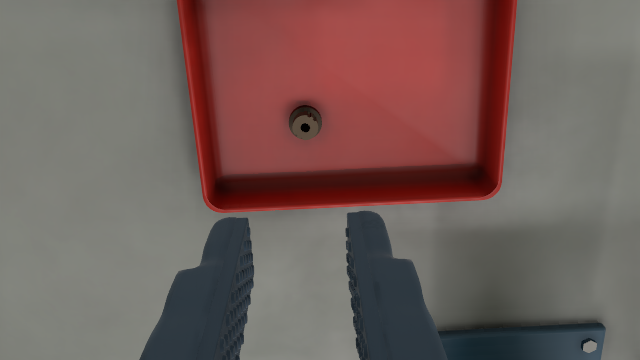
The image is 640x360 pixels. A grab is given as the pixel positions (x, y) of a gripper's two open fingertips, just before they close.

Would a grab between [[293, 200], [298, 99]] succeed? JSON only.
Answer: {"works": false, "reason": "blocked"}

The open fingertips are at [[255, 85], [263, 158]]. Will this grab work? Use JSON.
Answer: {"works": false, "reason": "misses"}

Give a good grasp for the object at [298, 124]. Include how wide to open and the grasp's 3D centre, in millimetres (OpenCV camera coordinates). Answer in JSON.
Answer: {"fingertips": [[269, 118], [340, 121]], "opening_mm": 39, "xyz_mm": [-8, -33, 295]}

